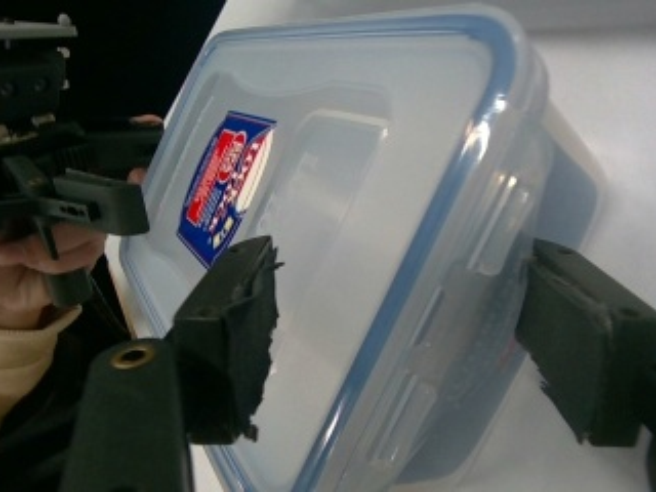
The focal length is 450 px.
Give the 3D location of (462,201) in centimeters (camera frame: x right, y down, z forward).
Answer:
(2.5, -0.8, 8.3)

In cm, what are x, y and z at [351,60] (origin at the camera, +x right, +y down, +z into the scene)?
(0.7, -5.1, 12.3)

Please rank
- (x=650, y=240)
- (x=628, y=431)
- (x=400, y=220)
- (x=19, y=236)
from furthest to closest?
(x=19, y=236), (x=650, y=240), (x=400, y=220), (x=628, y=431)

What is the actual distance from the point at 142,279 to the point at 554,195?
157 mm

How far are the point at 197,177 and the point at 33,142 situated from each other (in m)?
0.126

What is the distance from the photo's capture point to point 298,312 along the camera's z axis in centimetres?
9.3

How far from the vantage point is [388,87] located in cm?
10.8

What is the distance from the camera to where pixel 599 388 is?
0.214 ft

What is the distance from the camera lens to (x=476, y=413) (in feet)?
0.437

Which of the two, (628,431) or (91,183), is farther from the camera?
(91,183)

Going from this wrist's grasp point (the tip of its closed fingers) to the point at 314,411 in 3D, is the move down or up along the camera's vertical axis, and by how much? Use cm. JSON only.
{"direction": "down", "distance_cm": 2.8}

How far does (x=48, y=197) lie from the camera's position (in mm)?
202

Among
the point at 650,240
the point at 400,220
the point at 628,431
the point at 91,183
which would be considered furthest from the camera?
the point at 91,183

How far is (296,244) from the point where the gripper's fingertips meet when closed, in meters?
0.025

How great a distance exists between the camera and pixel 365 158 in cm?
10.5

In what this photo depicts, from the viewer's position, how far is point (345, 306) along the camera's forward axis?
0.315ft

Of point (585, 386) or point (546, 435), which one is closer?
point (585, 386)

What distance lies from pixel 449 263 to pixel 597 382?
1.23 inches

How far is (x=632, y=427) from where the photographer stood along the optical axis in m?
0.066

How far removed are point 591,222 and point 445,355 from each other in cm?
7.4

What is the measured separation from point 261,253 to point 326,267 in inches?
0.76

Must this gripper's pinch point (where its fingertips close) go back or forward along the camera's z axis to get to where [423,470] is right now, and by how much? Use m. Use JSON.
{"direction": "forward", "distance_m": 0.025}

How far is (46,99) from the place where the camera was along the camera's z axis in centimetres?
25.2

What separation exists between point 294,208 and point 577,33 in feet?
0.397

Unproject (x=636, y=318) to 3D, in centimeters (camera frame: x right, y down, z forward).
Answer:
(4.5, 1.1, 6.2)

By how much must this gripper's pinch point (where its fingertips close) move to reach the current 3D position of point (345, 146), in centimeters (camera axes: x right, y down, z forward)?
(-1.2, -3.2, 0.1)

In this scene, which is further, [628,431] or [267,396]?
[267,396]
